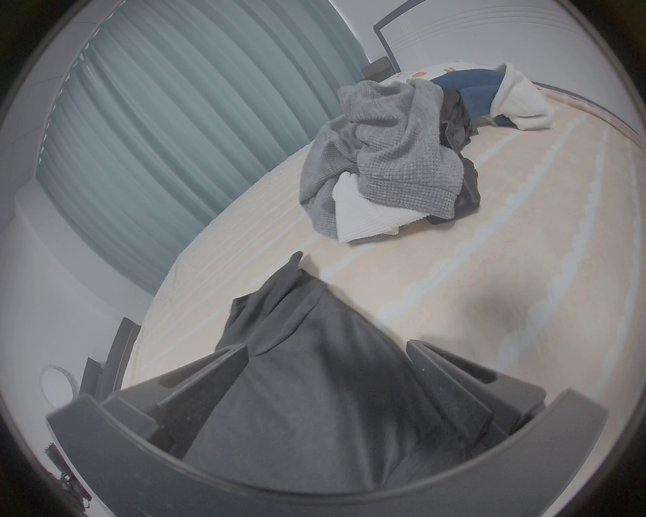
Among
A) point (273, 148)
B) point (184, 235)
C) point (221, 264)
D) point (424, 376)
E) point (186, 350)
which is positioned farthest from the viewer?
point (184, 235)

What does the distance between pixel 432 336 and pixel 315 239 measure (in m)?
0.181

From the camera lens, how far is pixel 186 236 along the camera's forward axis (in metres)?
1.379

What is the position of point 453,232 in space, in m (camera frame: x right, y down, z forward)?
(0.121, -0.025, 0.136)

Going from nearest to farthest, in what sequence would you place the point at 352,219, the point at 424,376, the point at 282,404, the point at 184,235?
the point at 424,376, the point at 282,404, the point at 352,219, the point at 184,235

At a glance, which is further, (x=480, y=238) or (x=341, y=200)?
(x=341, y=200)

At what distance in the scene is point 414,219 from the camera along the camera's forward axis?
0.446ft

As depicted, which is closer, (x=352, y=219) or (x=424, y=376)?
(x=424, y=376)

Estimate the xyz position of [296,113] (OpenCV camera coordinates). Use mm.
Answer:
(-177, -1006, 984)

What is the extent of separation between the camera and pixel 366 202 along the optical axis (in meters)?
0.157

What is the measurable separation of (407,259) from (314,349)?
0.366ft

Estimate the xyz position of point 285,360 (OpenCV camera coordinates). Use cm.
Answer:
(-3.2, 8.8, 13.7)

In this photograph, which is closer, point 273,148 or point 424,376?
point 424,376

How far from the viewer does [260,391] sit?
5.05 inches

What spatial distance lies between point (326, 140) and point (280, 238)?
0.171 metres

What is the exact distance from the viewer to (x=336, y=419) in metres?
0.089

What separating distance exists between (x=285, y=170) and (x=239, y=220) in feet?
0.966

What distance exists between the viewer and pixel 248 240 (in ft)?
1.256

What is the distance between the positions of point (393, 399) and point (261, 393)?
0.112 metres

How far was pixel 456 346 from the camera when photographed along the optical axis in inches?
3.47

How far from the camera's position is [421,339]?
0.341 feet

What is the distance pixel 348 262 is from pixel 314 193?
126 mm

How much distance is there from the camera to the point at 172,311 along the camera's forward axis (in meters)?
0.428
